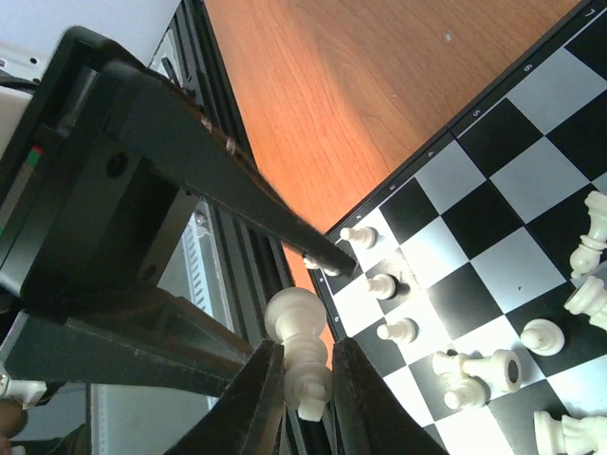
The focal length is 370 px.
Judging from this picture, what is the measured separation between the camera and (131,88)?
3.78 inches

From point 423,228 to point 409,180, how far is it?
33mm

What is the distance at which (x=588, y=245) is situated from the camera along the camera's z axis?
154 mm

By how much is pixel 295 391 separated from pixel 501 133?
0.18 meters

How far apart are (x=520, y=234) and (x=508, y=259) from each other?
0.01m

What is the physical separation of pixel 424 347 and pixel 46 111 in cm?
20.2

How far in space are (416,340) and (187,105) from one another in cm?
17.8

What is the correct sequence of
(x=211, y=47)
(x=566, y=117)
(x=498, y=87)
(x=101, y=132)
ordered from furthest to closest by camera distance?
(x=211, y=47), (x=498, y=87), (x=566, y=117), (x=101, y=132)

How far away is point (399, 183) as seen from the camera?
239 millimetres

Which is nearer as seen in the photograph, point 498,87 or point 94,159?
point 94,159

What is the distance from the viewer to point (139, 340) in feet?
0.34

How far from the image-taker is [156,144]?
0.10 metres

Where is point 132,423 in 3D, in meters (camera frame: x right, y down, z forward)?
(-0.244, 0.280, 0.523)

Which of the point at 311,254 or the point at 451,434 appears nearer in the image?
the point at 311,254

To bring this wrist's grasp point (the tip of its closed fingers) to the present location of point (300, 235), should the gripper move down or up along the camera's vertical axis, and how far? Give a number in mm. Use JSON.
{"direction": "up", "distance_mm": 31}

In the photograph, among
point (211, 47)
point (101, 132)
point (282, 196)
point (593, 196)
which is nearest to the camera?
point (101, 132)

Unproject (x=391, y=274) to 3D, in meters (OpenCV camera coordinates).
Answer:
(0.055, 0.030, 0.233)

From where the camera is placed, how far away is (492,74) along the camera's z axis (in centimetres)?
22.1

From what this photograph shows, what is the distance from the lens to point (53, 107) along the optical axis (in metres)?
0.10

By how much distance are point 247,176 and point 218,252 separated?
330 mm

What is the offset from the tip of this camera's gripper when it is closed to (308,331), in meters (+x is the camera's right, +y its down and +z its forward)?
(0.000, -0.003, 0.013)

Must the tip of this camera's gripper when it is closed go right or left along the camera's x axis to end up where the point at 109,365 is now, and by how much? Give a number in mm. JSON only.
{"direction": "left", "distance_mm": 55}

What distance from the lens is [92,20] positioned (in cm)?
63.2

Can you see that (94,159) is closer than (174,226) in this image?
Yes

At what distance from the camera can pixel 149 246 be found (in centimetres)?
14.4

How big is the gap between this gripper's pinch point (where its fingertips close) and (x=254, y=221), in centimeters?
3.9

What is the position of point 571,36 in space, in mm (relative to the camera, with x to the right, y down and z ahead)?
(130, -93, 179)
